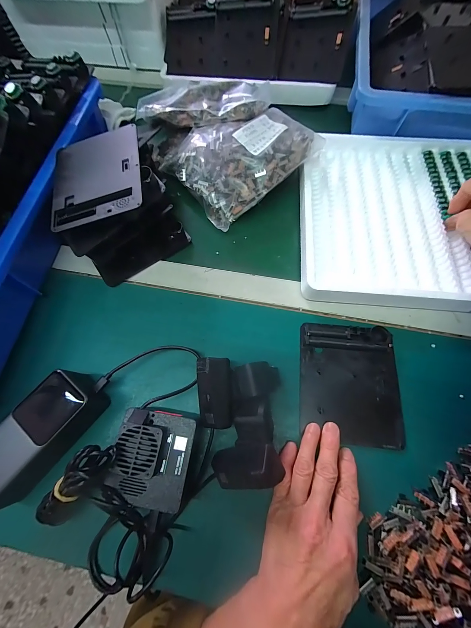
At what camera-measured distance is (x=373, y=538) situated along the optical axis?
0.753 ft

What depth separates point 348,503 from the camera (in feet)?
0.71

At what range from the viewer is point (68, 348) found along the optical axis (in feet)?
1.00

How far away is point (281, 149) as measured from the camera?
13.79 inches

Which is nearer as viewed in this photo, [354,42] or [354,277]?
[354,277]

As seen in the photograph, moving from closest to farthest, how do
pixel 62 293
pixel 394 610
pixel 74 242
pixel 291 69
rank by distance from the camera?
pixel 394 610
pixel 74 242
pixel 62 293
pixel 291 69

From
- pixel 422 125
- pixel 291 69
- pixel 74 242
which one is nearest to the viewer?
pixel 74 242

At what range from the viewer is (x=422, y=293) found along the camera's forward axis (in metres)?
0.28

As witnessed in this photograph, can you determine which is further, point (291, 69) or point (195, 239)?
point (291, 69)

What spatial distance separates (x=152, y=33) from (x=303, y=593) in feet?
2.65

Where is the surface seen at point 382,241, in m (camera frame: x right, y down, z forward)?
(0.197, -0.098, 0.328)

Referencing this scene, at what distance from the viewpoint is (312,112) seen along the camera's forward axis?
1.591 feet

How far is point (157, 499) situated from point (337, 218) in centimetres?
39.1

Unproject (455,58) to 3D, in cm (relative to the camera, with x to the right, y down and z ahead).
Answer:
(30.8, -35.8, 34.1)

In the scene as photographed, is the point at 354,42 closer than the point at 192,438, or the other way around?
the point at 192,438

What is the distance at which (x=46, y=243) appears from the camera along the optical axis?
1.063ft

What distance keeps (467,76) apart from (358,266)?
1.026ft

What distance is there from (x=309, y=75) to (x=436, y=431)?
0.59 meters

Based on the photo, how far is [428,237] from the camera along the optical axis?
13.12 inches

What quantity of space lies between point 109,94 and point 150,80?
0.09m

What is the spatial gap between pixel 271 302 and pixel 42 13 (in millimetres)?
725

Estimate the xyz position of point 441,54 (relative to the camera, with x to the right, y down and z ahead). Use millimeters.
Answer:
(298, -376, 354)

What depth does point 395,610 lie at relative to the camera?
0.692ft
